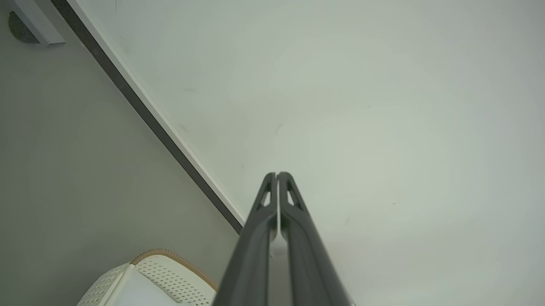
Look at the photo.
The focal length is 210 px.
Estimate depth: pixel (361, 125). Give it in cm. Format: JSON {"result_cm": 56.0}
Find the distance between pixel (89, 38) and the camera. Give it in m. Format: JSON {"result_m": 0.514}
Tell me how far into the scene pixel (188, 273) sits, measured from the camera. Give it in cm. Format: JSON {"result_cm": 43.9}
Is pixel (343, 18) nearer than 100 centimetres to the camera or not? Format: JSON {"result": true}
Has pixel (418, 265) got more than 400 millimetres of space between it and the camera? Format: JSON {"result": true}
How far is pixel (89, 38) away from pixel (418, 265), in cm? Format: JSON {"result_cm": 135.1}
